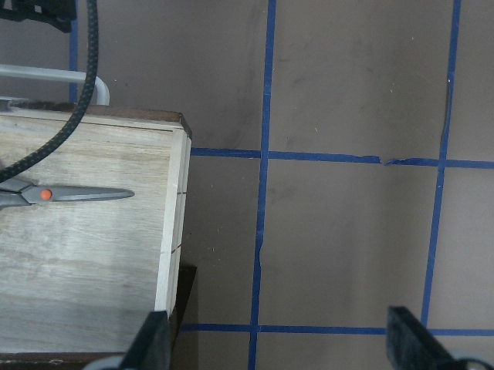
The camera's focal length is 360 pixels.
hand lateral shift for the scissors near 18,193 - Left 23.4 cm.
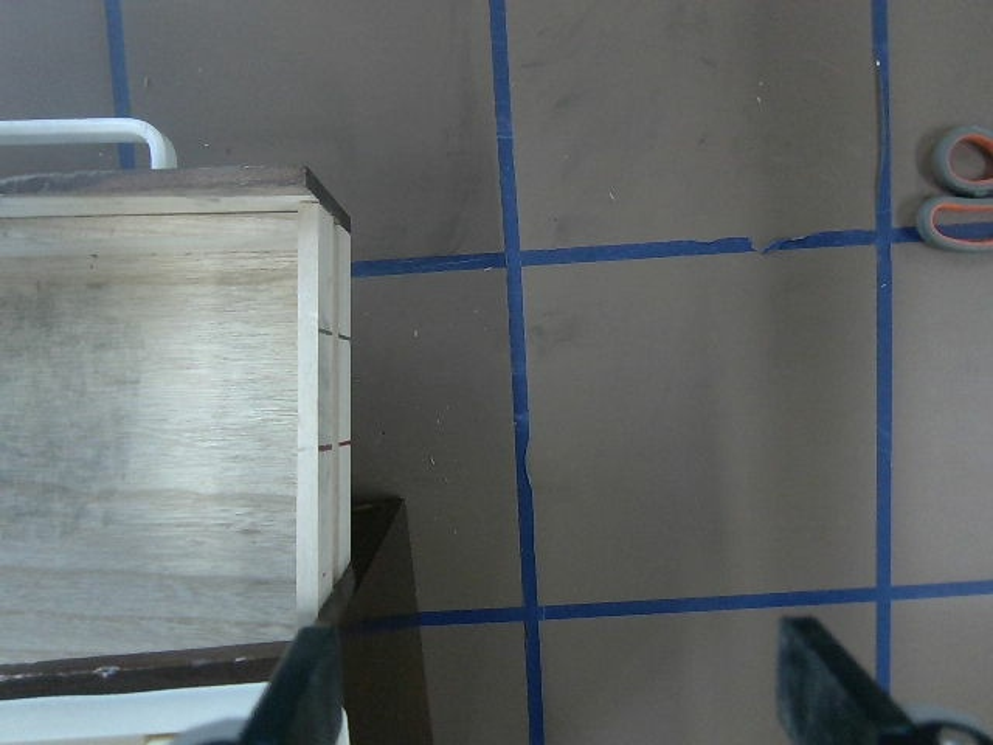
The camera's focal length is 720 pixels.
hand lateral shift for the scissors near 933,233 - Right 25.5 cm.
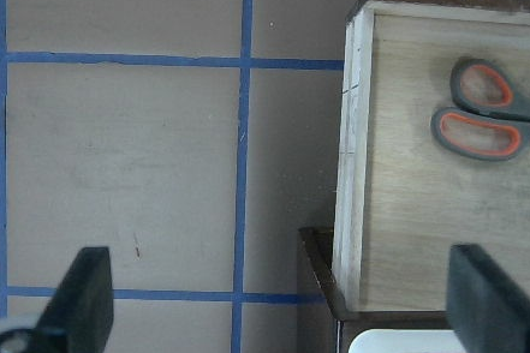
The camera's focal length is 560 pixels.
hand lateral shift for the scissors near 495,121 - Right 17.9 cm.
